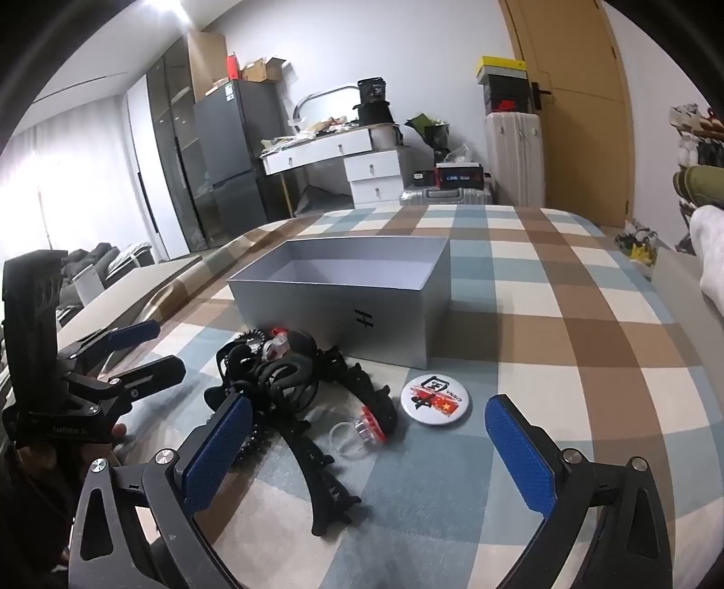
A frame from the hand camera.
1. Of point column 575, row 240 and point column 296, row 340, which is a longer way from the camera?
Point column 575, row 240
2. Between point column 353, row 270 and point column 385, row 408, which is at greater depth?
Point column 353, row 270
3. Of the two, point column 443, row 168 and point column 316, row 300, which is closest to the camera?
Point column 316, row 300
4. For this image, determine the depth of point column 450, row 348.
About 20.9 centimetres
